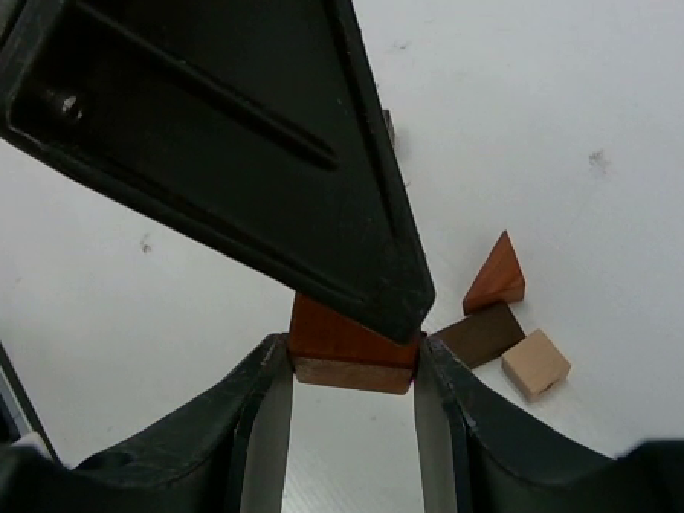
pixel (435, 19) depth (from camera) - 522 mm
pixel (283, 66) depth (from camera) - 107 mm
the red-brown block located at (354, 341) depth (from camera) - 134 mm
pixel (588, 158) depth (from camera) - 436 mm
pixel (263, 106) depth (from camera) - 107 mm
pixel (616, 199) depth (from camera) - 418 mm
